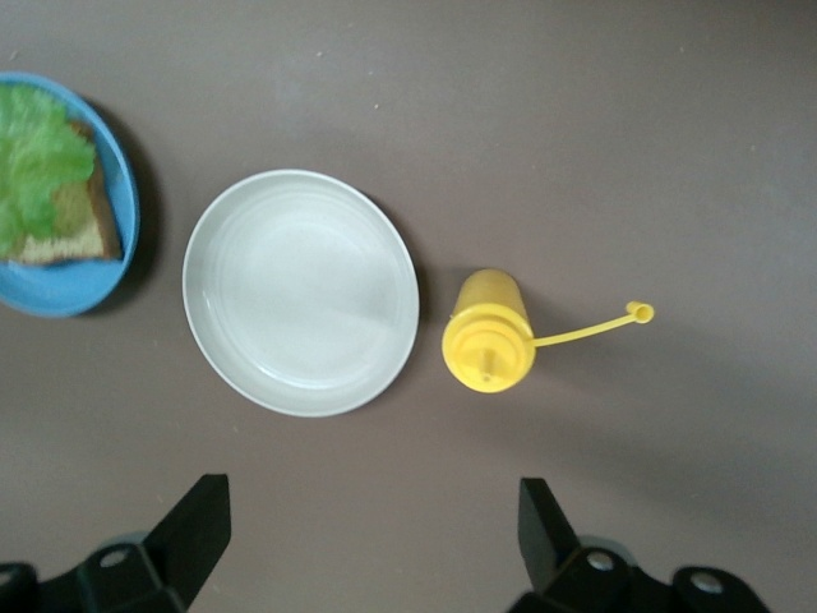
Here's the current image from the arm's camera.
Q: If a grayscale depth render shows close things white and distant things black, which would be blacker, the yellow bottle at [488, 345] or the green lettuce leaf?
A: the green lettuce leaf
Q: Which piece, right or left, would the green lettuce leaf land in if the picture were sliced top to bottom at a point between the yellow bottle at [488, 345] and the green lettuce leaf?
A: left
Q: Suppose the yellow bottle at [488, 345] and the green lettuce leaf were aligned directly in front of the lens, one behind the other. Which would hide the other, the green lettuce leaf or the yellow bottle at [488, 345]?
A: the yellow bottle
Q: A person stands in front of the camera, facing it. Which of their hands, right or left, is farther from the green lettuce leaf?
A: left
